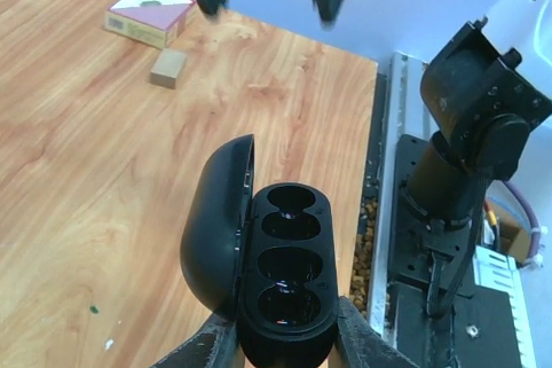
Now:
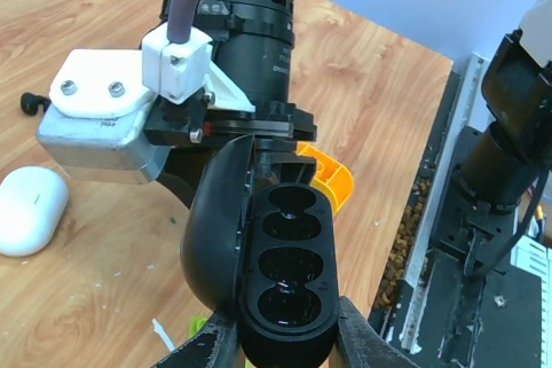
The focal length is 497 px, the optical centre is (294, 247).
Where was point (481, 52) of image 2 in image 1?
[403, 48]
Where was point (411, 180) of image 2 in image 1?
[357, 205]
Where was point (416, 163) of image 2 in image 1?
[359, 184]
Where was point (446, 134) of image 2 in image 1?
[383, 144]
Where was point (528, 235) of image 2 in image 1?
[485, 244]
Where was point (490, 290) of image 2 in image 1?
[461, 320]
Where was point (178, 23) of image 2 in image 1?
moved
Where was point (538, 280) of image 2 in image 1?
[505, 296]
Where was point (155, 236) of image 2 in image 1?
[74, 335]
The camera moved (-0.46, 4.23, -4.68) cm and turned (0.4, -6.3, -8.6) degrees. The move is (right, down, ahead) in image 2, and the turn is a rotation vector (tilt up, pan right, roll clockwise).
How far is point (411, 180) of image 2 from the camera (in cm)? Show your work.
In image 1: (357, 205)
Lens distortion: small
Without the rotation = (357, 205) rotated by (-0.4, 6.3, 8.6) degrees = (419, 222)
Parallax in y = 222 - 180 = 42 px
Pixels from centre = 222 - 247 = -25 px
Depth = (focal length * move down - pixels from centre * move ahead) / parallax = (497 * 4.23 - (-25) * (-4.68)) / 42 = (2102.31 - 117) / 42 = 1985.31 / 42 = 47.3 cm
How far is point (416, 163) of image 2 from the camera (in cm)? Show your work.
In image 1: (359, 184)
Lens distortion: small
Without the rotation = (359, 184) rotated by (-0.4, 6.3, 8.6) degrees = (424, 201)
Parallax in y = 201 - 163 = 38 px
Pixels from centre = 201 - 247 = -46 px
Depth = (focal length * move down - pixels from centre * move ahead) / parallax = (497 * 4.23 - (-46) * (-4.68)) / 38 = (2102.31 - 215.28) / 38 = 1887.03 / 38 = 49.7 cm
